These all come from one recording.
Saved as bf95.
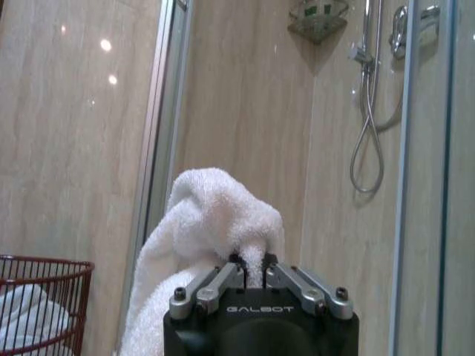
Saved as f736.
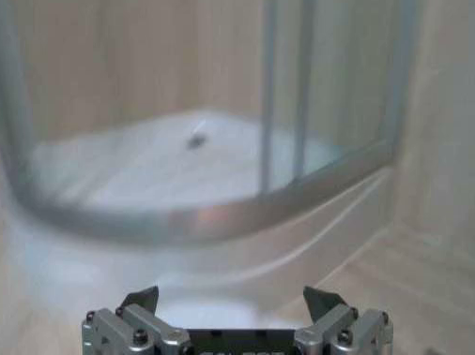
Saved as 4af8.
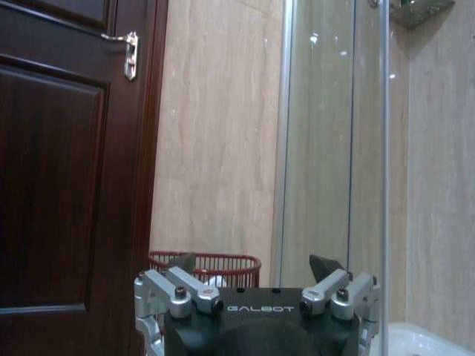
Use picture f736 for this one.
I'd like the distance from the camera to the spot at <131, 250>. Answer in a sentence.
I'd say 18.8in.
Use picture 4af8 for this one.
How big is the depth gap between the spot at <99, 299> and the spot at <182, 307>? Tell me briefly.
by 28.7in
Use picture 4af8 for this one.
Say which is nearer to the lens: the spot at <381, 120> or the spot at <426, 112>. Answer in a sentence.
The spot at <381, 120> is closer to the camera.
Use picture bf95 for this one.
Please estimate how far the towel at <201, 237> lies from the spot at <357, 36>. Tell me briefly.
Close to 47.4in.
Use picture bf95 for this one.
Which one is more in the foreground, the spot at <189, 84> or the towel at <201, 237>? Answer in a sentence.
The towel at <201, 237> is closest.
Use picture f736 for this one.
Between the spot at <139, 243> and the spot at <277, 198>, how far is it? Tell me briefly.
About 9.1in.
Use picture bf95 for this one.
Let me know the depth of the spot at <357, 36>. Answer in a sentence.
It's about 43.6in away.
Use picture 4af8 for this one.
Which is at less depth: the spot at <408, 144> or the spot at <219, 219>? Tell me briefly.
Going with the spot at <219, 219>.
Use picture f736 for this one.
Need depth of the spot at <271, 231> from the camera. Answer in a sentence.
I'd say 20.1in.
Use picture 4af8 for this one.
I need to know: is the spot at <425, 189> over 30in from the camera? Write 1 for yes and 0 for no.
1
